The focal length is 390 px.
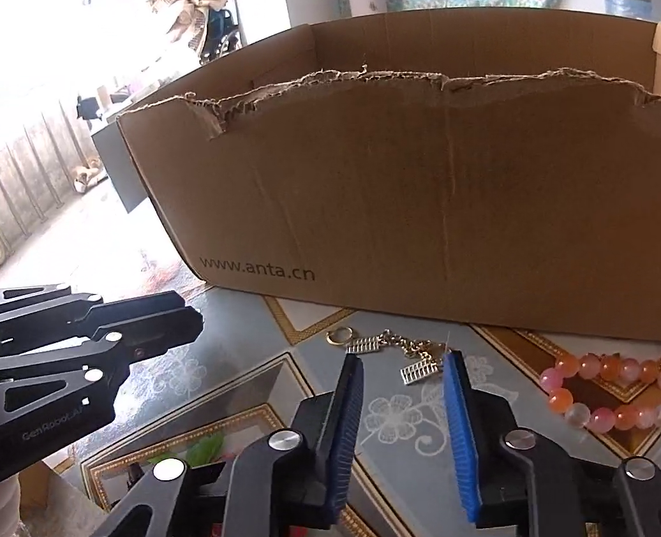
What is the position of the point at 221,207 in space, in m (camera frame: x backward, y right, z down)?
(-0.175, -0.051, -0.027)

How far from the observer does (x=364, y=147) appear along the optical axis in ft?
0.401

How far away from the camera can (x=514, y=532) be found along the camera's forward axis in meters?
0.099

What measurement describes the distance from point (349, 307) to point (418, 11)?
270 millimetres

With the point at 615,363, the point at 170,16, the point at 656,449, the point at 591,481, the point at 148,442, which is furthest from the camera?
the point at 170,16

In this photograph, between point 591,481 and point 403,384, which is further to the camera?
point 403,384

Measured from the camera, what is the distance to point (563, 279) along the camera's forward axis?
126 mm

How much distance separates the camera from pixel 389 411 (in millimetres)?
148

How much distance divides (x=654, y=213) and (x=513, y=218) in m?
0.049

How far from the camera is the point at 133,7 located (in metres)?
1.851

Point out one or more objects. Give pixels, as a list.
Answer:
- bracelet [614,387]

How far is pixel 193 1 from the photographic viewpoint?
167.2 cm

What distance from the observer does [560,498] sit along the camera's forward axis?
5.2 cm

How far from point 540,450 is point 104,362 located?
12.5 centimetres

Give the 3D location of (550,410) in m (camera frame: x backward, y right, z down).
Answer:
(-0.126, 0.082, 0.055)

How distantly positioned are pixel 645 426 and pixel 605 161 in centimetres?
10.2

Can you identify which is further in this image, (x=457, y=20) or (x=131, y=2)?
(x=131, y=2)

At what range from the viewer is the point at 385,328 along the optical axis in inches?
7.10
